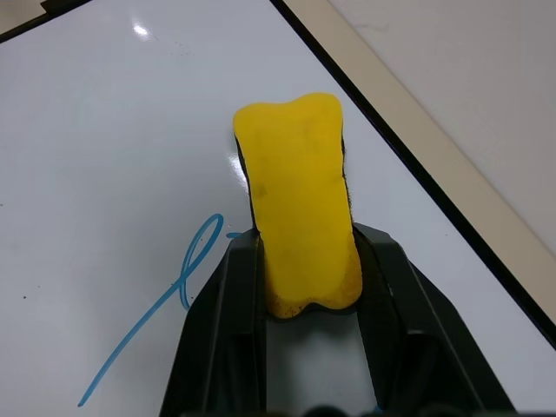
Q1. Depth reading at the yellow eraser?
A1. 9.5 centimetres

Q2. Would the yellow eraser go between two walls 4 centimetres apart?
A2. yes

